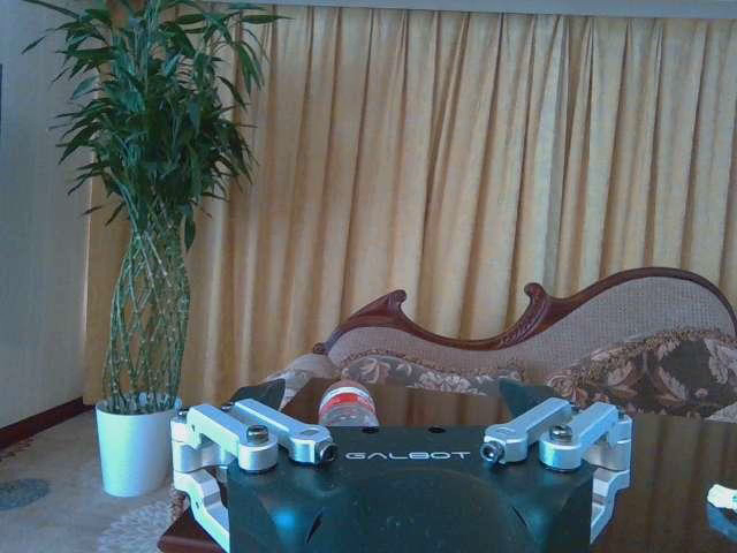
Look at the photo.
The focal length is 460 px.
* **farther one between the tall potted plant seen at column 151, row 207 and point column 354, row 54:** Point column 354, row 54
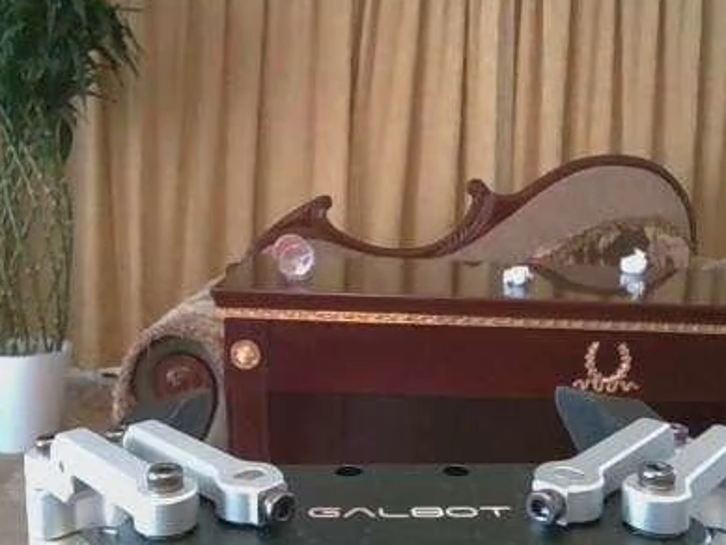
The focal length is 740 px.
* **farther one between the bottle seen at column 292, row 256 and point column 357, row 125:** Point column 357, row 125
